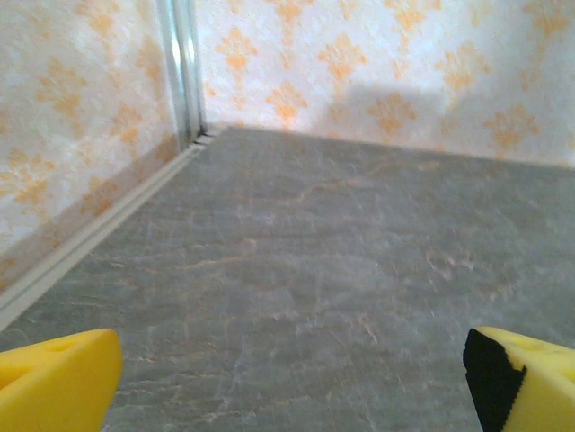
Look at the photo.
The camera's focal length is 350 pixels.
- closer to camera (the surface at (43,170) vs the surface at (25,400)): the surface at (25,400)
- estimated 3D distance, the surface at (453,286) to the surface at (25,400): 0.26 meters
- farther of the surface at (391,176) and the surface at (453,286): the surface at (391,176)
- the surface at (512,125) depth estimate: 0.42 meters
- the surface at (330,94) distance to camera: 0.47 meters
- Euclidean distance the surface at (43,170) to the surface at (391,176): 0.35 meters
